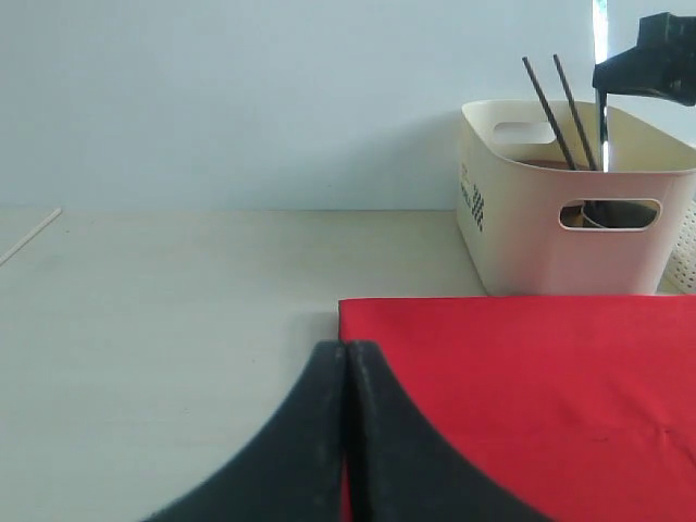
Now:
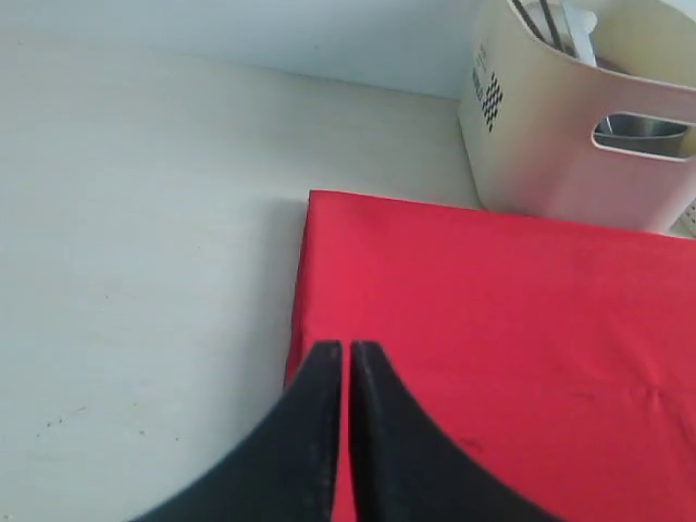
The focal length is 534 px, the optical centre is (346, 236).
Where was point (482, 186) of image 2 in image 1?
[484, 277]
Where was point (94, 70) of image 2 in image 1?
[151, 234]
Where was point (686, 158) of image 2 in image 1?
[644, 227]
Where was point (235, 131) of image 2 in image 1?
[270, 263]
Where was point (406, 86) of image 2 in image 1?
[408, 205]
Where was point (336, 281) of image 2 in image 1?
hidden
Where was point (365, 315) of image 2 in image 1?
hidden
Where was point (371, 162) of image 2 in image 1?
[387, 271]
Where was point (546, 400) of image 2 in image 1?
[565, 448]
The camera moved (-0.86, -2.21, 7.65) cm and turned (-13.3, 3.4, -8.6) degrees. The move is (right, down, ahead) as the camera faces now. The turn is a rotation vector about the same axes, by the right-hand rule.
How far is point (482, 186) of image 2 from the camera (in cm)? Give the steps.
In image 1: (484, 277)
Lens distortion: small
Without the rotation = (484, 277) rotated by (13.3, -3.4, 8.6) degrees = (453, 171)
Disparity in x = 453 − 482 = -29 px
Pixels from centre = 453 − 346 = 107 px
Depth = (focal length × move right − pixels from centre × move ahead) / disparity = (534 × (-0.86) − 107 × 7.65) / (-29) = (-459.24 − 818.55) / (-29) = -1277.79 / (-29) = 44.1 cm
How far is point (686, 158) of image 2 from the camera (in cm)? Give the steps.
In image 1: (644, 227)
Lens distortion: small
Without the rotation = (644, 227) rotated by (13.3, -3.4, 8.6) degrees = (617, 146)
Disparity in x = 617 − 686 = -69 px
Pixels from centre = 617 − 346 = 271 px
Depth = (focal length × move right − pixels from centre × move ahead) / disparity = (534 × (-0.86) − 271 × 7.65) / (-69) = (-459.24 − 2073.15) / (-69) = -2532.39 / (-69) = 36.7 cm
